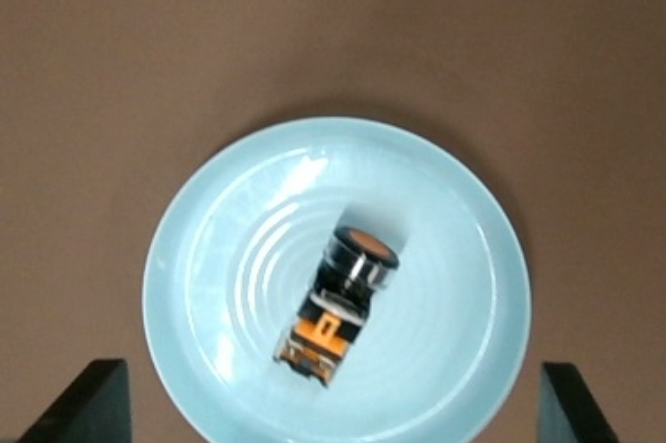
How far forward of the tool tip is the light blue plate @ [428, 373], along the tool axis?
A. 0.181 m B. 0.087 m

A

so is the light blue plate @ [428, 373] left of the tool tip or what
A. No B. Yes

A

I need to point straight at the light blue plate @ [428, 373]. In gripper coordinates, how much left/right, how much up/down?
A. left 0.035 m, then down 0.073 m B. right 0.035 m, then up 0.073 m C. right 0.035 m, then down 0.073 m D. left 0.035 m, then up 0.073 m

C

